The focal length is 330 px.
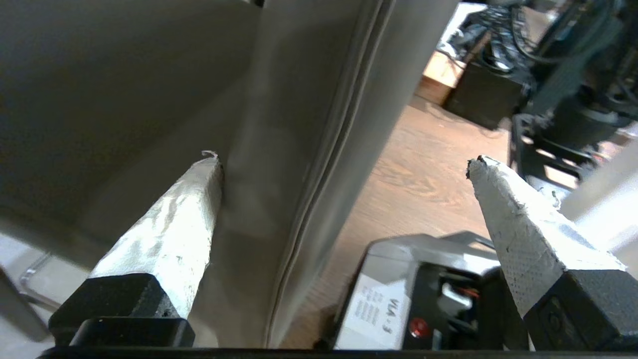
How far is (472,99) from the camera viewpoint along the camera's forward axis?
1450 mm

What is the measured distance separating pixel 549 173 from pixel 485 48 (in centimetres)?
106.0

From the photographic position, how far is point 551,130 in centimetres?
57.6

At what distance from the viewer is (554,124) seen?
57.3 cm

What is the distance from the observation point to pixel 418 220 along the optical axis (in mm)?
1081

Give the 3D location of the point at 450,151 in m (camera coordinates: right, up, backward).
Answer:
(0.573, 0.145, -1.424)

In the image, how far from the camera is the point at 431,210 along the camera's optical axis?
1.132m

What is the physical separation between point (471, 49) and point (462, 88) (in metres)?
0.172

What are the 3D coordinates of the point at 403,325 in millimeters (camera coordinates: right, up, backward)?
(134, -226, -517)

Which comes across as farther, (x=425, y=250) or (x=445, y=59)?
(x=445, y=59)

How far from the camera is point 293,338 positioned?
0.727m

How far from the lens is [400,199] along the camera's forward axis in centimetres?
112.8

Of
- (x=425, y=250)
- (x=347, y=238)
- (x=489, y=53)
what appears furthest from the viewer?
(x=489, y=53)

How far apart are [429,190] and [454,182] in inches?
5.77

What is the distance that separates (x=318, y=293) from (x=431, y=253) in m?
0.315

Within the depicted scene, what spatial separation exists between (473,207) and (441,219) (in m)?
0.174

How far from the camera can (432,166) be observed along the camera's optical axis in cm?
131.5

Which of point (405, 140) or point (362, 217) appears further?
point (405, 140)

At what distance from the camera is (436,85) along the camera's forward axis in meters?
1.473

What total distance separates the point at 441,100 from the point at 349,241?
3.137 feet

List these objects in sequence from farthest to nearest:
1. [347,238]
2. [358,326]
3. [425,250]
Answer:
[347,238] > [425,250] > [358,326]

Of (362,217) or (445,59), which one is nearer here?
(362,217)

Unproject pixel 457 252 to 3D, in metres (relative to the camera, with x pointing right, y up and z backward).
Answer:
(0.280, -0.139, -0.660)
